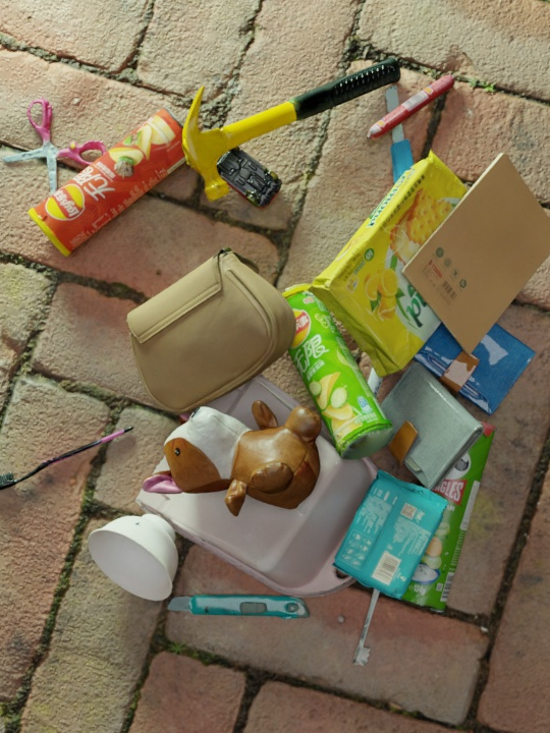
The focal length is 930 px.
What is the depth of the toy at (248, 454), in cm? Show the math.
Edges: (143, 483), (315, 487)
Physical span ≈ 19.5 cm
Span in the image = sqrt((315 - 143)^2 + (487 - 483)^2) = 172 px
Distance = focal length * physical span / span in the image = 930 * 19.5 / 172 = 105.4 cm
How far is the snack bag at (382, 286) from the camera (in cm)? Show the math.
Edges: (466, 187), (346, 329)
Physical span ≈ 22.7 cm
Span in the image = sqrt((466 - 346)^2 + (329 - 187)^2) = 186 px
Distance = focal length * physical span / span in the image = 930 * 22.7 / 186 = 113.5 cm
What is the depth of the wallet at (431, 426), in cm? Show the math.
Edges: (388, 392), (458, 461)
Physical span ≈ 11.8 cm
Span in the image = sqrt((458 - 388)^2 + (461 - 392)^2) = 98 px
Distance = focal length * physical span / span in the image = 930 * 11.8 / 98 = 112.0 cm
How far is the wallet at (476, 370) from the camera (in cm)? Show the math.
Edges: (437, 327), (515, 383)
Physical span ≈ 12.2 cm
Span in the image = sqrt((515 - 437)^2 + (383 - 327)^2) = 96 px
Distance = focal length * physical span / span in the image = 930 * 12.2 / 96 = 118.2 cm
